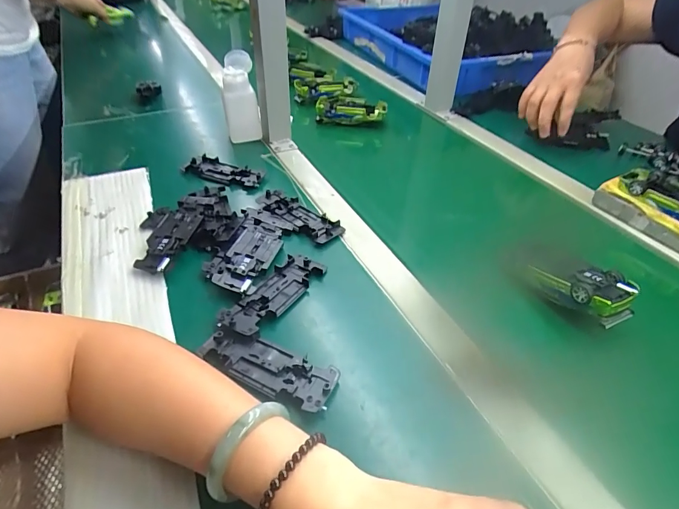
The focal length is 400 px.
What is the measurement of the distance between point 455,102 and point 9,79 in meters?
0.927

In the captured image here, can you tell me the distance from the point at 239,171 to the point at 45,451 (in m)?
0.444

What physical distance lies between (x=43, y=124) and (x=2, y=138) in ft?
0.408

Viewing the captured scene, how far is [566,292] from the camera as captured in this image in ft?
1.297

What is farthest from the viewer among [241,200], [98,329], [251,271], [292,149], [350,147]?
[350,147]

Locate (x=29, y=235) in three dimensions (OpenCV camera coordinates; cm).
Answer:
(-70.3, -4.3, 91.7)

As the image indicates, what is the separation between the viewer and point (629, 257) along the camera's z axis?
0.544 metres

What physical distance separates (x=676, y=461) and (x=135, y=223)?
32.91 inches

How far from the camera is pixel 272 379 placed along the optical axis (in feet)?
1.122

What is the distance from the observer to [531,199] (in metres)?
0.703

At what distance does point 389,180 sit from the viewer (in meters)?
0.867

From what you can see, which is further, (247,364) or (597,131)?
(597,131)

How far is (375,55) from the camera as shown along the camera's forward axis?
3.524 ft

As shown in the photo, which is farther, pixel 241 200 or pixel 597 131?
pixel 597 131

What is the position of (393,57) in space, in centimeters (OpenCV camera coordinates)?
(13.5, -49.1, 100.4)

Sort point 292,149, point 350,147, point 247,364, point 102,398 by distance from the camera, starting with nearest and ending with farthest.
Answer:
1. point 102,398
2. point 247,364
3. point 292,149
4. point 350,147

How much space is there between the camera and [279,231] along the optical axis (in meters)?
0.487

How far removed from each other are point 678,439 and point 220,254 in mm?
705

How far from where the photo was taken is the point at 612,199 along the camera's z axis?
54.2 centimetres

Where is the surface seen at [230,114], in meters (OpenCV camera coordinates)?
(-0.178, -0.228, 0.656)

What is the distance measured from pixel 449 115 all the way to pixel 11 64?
898 millimetres

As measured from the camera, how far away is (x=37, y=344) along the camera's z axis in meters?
0.269

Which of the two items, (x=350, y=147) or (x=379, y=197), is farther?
(x=379, y=197)
